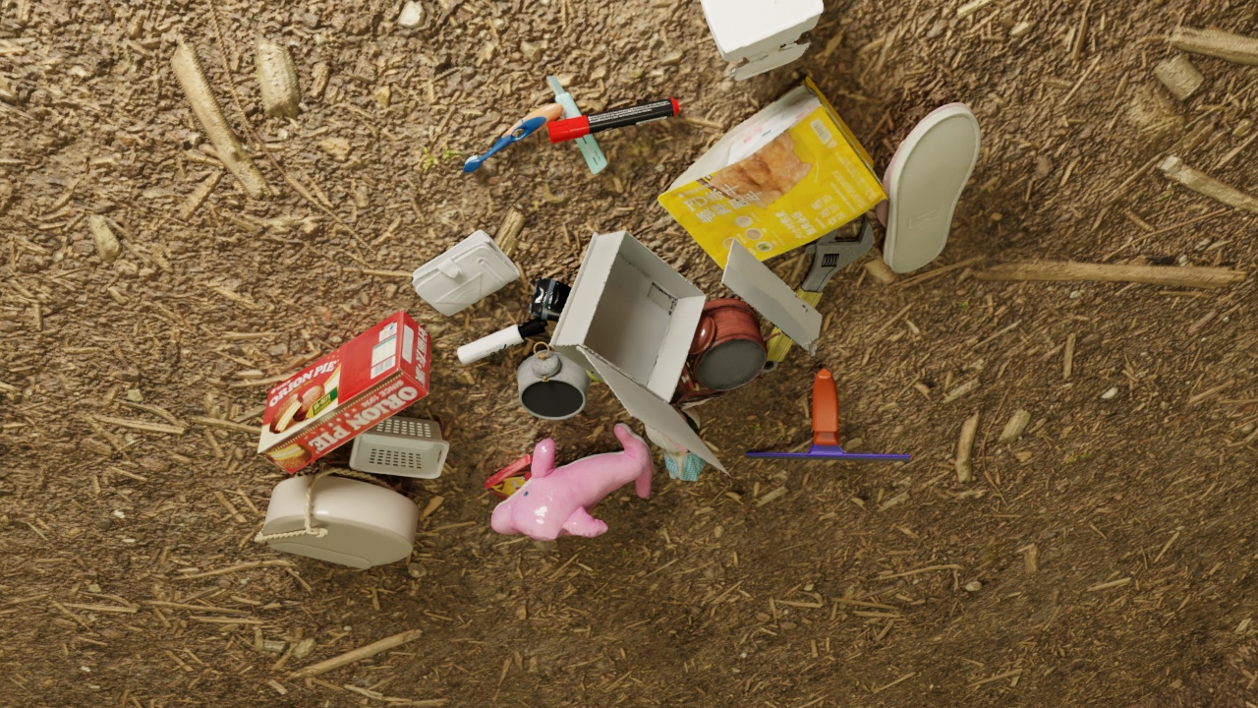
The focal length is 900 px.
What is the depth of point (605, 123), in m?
0.976
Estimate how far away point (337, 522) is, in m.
1.275
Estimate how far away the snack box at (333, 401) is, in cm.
115.8
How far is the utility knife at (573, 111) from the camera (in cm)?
99.7
